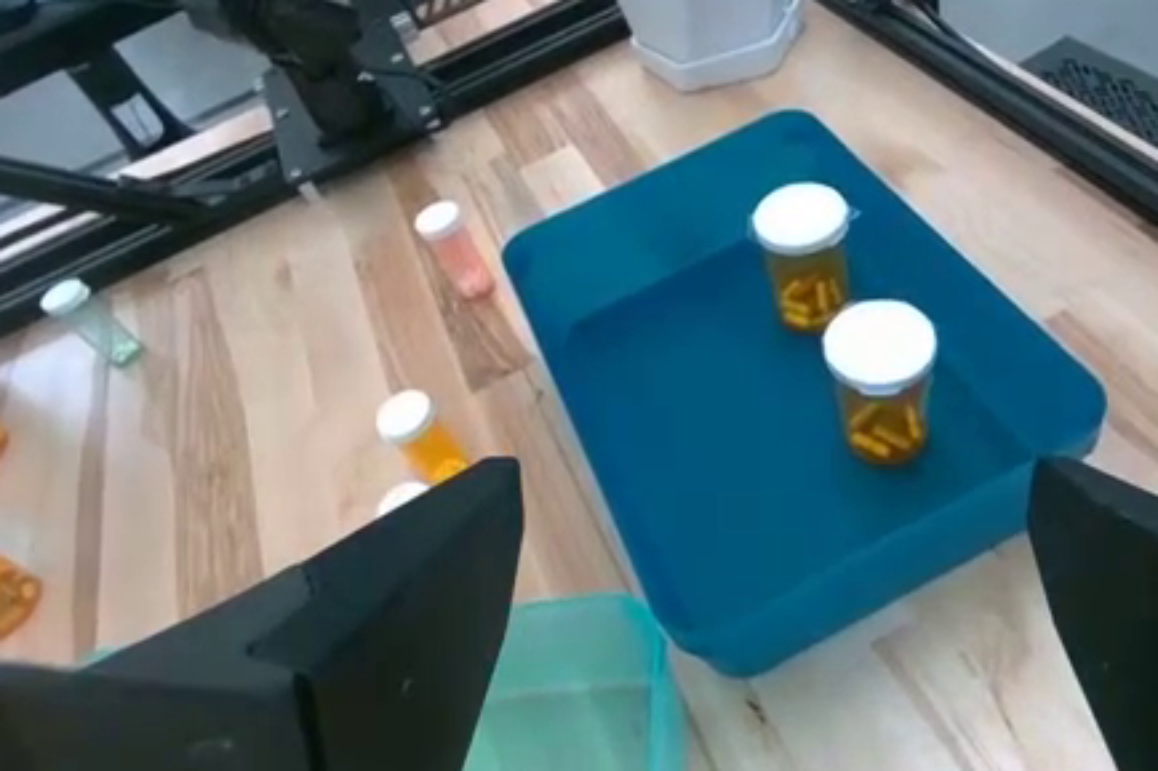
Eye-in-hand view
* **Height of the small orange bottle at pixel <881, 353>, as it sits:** 7 cm.
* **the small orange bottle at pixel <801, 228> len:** 8 cm.
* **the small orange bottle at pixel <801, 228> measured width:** 4 cm.
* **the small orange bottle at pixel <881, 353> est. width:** 4 cm.
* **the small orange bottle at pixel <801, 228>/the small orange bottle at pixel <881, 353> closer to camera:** The small orange bottle at pixel <881, 353>.
